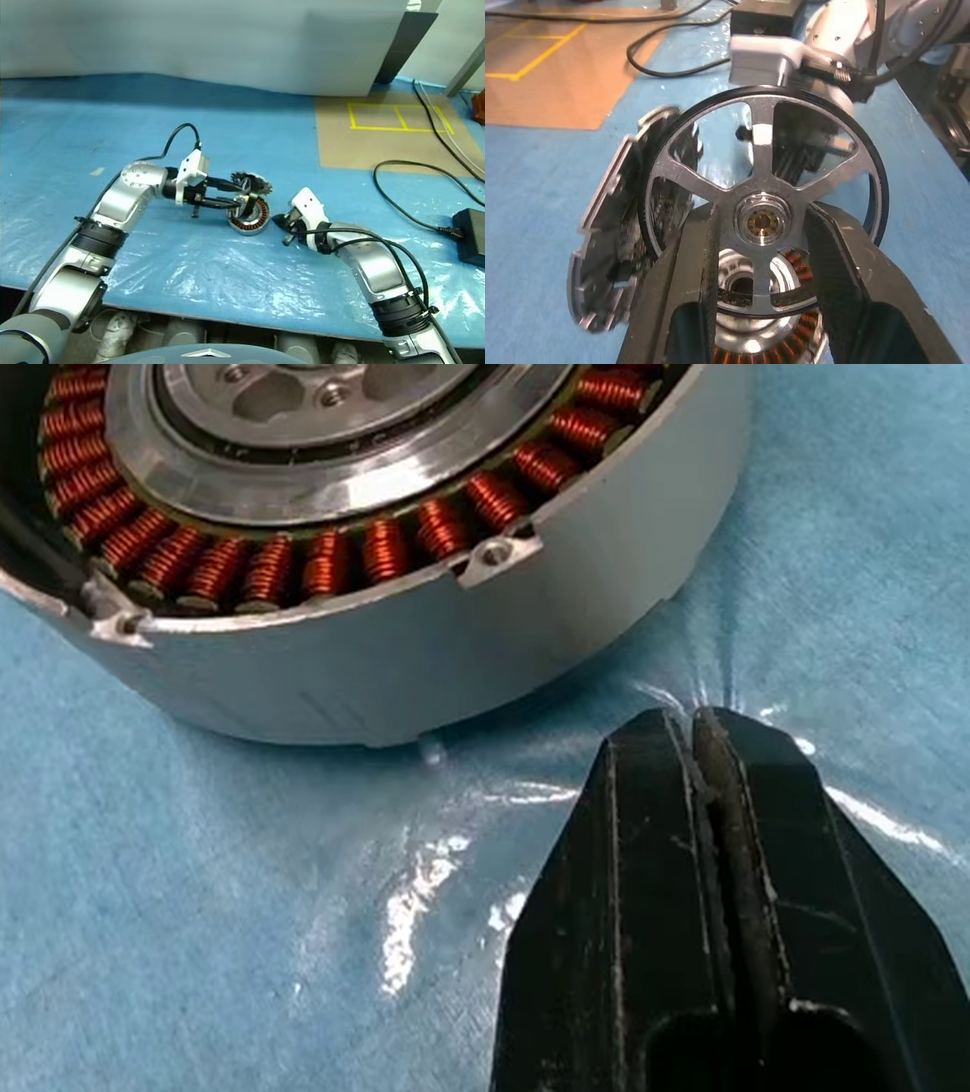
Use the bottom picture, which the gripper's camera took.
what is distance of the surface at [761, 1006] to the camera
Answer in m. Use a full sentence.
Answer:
The surface at [761, 1006] lies at roughly 0.060 metres from the camera.
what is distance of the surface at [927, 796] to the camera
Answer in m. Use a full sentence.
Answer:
The surface at [927, 796] lies at roughly 0.093 metres from the camera.
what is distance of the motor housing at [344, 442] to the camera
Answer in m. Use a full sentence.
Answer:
The motor housing at [344, 442] lies at roughly 0.098 metres from the camera.
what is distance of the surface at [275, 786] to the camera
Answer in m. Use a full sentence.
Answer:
The surface at [275, 786] lies at roughly 0.115 metres from the camera.
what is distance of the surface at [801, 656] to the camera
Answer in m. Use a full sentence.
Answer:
The surface at [801, 656] lies at roughly 0.103 metres from the camera.
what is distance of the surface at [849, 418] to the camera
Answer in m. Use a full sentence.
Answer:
The surface at [849, 418] lies at roughly 0.114 metres from the camera.
